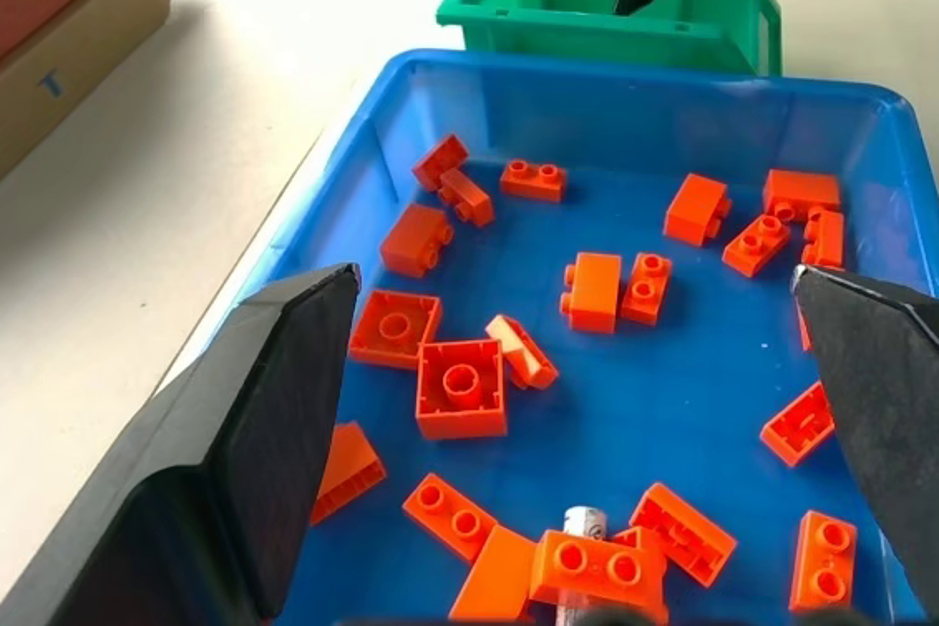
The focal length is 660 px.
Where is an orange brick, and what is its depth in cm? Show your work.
Pixel: (823, 581)
Edges: (795, 559), (852, 566)
Apparent size = sqrt((852 - 795)^2 + (566 - 559)^2) = 57 px
True size ≈ 1.6 cm
Distance = focal length * true size / apparent size = 660 * 1.6 / 57 = 18.5 cm
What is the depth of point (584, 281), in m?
0.261
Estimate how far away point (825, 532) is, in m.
0.196
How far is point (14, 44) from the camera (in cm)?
35.9
